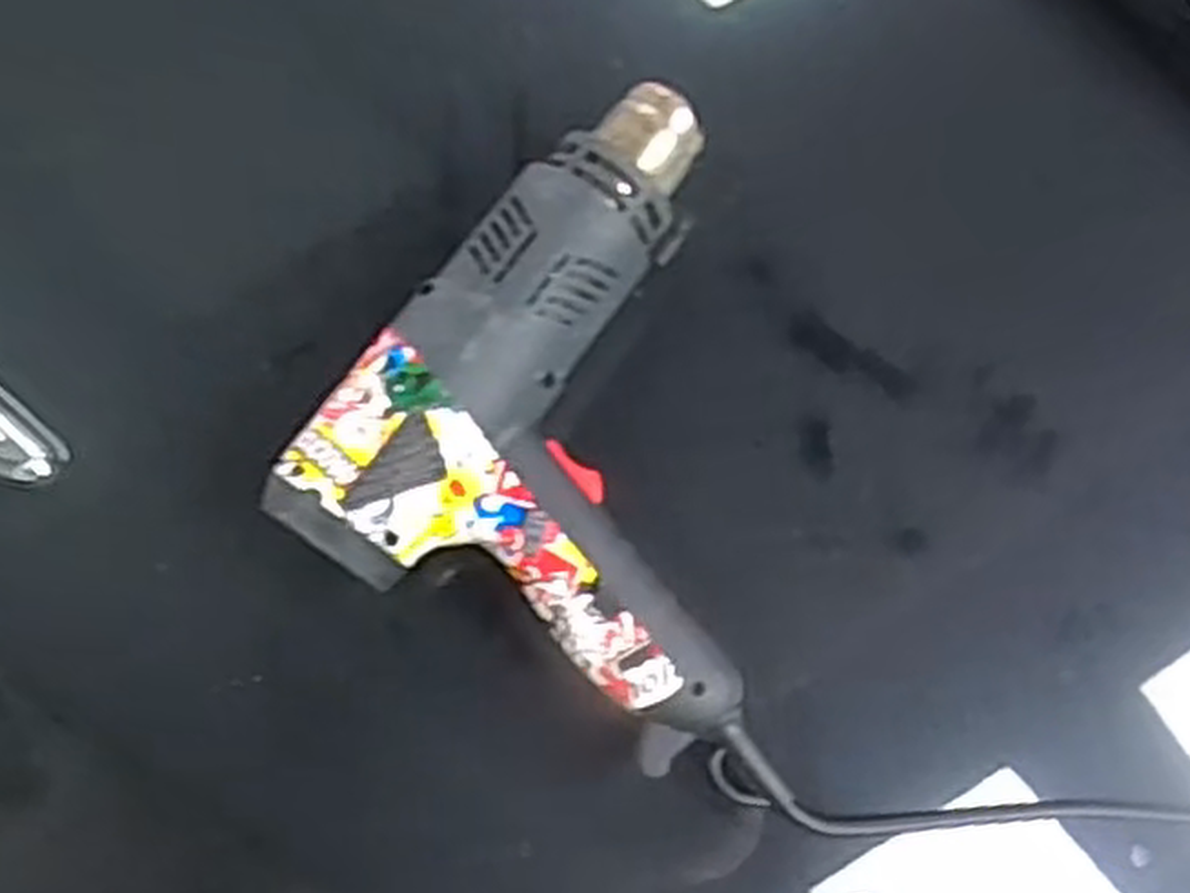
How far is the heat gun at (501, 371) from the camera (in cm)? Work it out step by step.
Endpoints: (642, 82), (642, 712)
Actual span ≈ 24.1 cm
Span in pixels = 712 − 82 = 630 px
Focal length ≈ 1230 px
Distance from the camera = focal length × actual span ÷ span in pixels = 1230 × 24.1 ÷ 630 = 47.1 cm
